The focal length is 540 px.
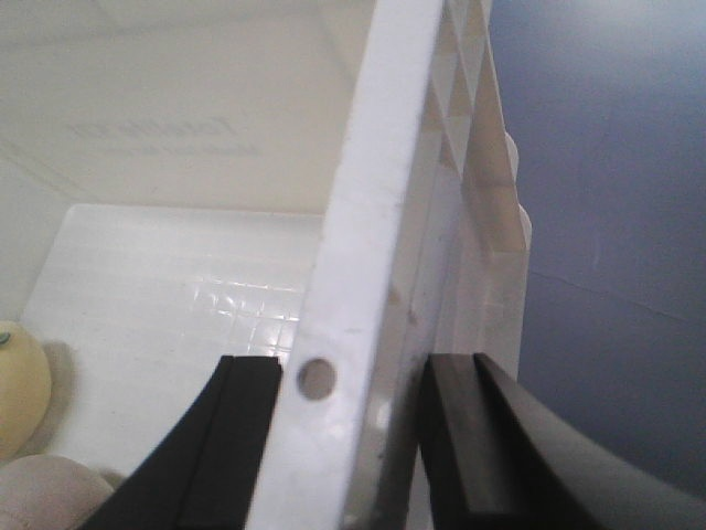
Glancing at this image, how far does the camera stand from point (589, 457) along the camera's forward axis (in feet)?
0.241

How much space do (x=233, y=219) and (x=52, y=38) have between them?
16.6cm

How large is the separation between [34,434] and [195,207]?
0.615ft

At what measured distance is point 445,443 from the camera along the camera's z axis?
0.286ft

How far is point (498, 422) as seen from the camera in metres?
0.091

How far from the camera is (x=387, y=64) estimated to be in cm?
10.4

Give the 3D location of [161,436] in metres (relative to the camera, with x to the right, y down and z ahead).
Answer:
(-0.118, 0.117, 0.337)

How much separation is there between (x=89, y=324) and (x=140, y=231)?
7.7 cm

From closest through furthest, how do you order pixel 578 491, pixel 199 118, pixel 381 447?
1. pixel 578 491
2. pixel 381 447
3. pixel 199 118

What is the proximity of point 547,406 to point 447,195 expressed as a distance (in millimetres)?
292

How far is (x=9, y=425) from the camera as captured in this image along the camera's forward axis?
332mm

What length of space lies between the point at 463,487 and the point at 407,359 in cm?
3.3

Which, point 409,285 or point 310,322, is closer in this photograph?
point 310,322

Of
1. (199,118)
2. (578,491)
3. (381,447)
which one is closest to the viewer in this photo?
(578,491)

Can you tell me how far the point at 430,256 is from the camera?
0.130 meters

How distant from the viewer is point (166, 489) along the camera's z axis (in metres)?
0.071

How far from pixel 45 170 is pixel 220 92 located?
20.8 cm

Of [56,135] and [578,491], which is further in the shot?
[56,135]

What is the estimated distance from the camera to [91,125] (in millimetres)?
330

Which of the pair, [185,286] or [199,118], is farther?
[185,286]

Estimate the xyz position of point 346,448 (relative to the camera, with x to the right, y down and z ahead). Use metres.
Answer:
(-0.001, 0.026, 0.071)

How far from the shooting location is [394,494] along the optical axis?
0.100m

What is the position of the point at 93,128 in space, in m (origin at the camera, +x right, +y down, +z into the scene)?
(-0.158, -0.073, 0.333)
